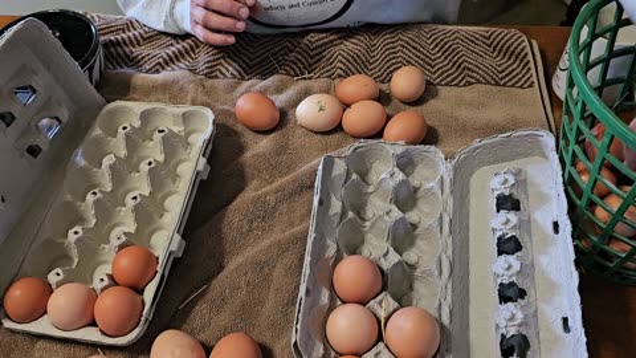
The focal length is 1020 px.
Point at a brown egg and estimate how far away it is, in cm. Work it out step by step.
Location: (72, 306)
Opposite edges: (52, 322), (92, 289)
Span in the image = √((92 - 52)² + (322 - 289)²) = 52 px
True span ≈ 4.7 cm
Depth = focal length · true span / span in the image = 1020 · 4.7 / 52 = 92.2 cm
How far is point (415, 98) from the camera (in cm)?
109.4
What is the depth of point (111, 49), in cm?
117.1
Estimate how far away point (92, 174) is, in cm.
103.4
